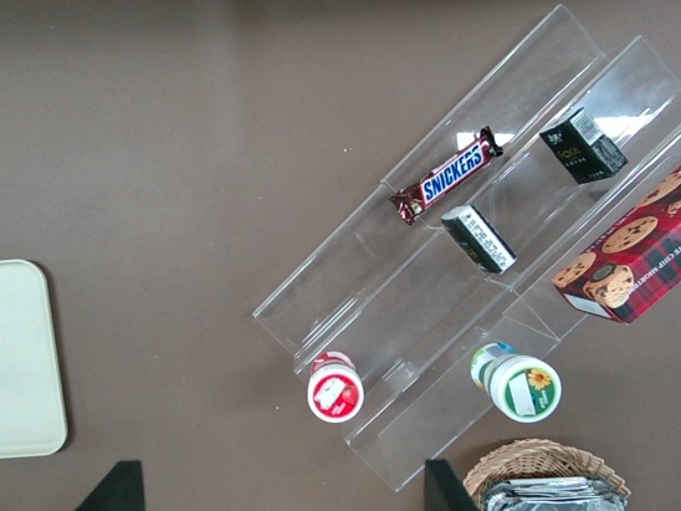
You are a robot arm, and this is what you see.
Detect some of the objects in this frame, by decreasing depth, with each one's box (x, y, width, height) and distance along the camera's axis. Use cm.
1. chocolate candy bar: [390, 127, 113, 98], 52.8 cm
2. chocolate candy bar: [441, 205, 75, 69], 45.8 cm
3. small black box: [541, 108, 87, 76], 45.7 cm
4. white red-lidded bottle: [307, 352, 57, 71], 43.3 cm
5. white green-labeled bottle: [471, 342, 91, 81], 37.9 cm

